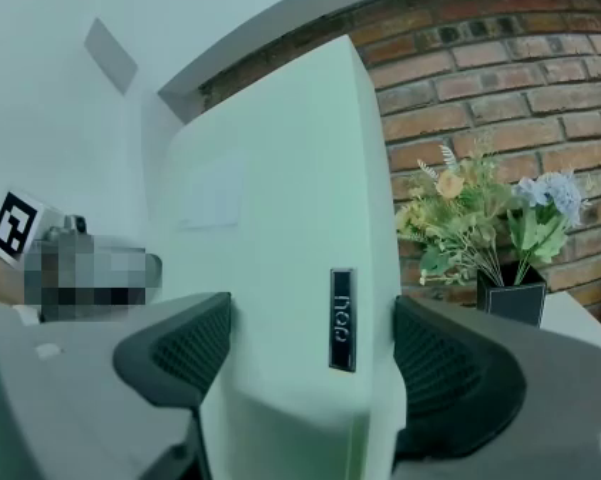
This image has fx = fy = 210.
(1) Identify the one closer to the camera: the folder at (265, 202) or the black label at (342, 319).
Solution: The black label is nearer the lens.
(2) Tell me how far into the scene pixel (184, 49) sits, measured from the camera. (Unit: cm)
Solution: About 37.0 centimeters from the camera.
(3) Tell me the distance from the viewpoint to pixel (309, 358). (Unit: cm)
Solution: It's 8.0 centimeters away.
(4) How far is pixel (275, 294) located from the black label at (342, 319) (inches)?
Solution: Just about 1.2 inches.
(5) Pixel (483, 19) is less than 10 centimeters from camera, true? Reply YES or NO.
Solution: NO.
